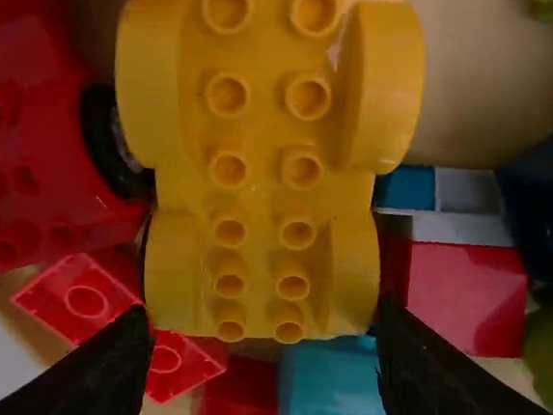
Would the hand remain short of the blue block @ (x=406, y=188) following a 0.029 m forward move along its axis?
nope
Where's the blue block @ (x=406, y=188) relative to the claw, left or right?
right
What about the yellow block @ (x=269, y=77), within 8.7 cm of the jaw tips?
yep
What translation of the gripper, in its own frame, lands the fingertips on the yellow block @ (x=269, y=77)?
right: 0.001 m; up: 0.059 m; forward: 0.009 m
